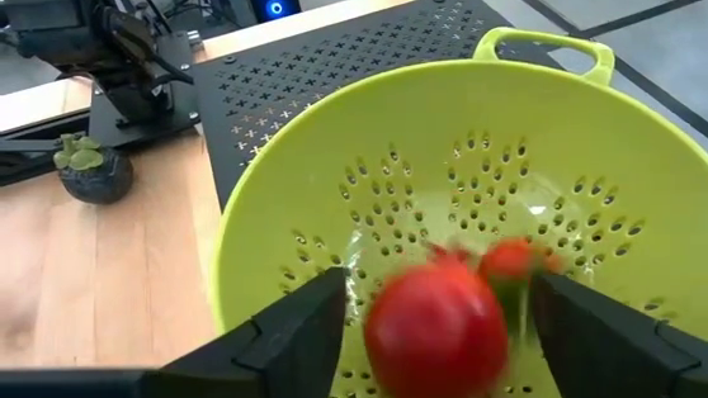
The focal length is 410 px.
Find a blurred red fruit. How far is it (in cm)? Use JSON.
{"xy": [437, 340], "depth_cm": 11.6}
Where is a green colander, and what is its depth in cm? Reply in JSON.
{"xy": [660, 232], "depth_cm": 13.7}
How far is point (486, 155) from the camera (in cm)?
17.7
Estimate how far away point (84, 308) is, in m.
0.360
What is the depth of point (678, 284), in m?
0.127
